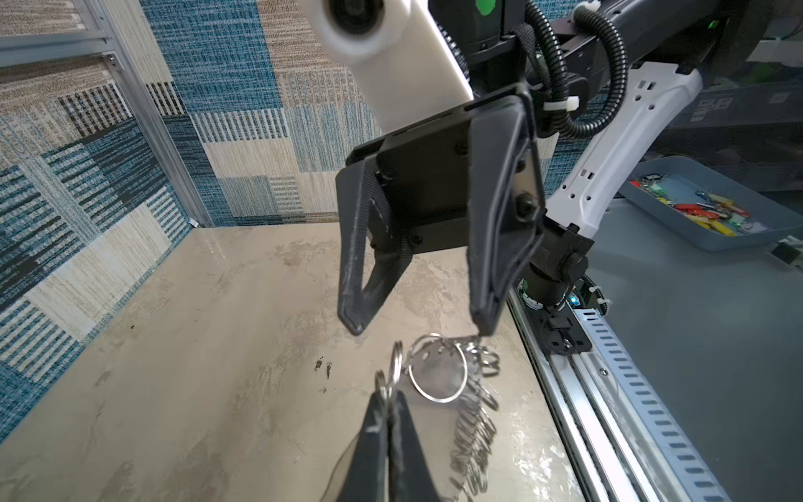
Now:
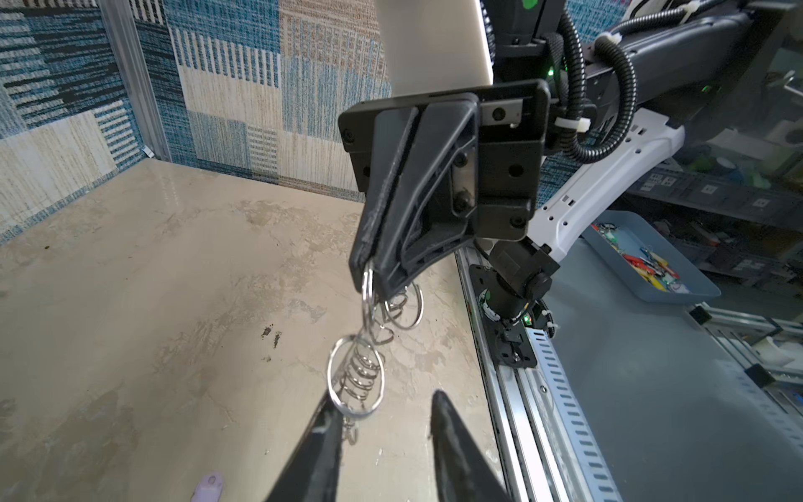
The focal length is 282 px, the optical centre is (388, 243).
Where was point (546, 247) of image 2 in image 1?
[573, 227]
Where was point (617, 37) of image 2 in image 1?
moved
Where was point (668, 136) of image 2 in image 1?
[682, 83]
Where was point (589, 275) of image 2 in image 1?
[638, 236]
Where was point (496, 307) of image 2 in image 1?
[536, 295]
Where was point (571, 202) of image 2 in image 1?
[590, 175]
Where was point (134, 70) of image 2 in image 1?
[169, 157]
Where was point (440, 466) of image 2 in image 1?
on the gripper
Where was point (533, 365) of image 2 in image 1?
[588, 349]
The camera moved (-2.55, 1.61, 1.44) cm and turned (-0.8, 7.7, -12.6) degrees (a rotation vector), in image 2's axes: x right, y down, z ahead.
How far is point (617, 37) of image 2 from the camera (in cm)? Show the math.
In image 1: it moved, so can't triangulate
Estimated depth ≈ 20.7 cm
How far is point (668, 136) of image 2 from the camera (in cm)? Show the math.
In image 1: (682, 83)
Lens distortion: small, but non-square pixels can throw off triangulation
Estimated depth ≈ 32.6 cm
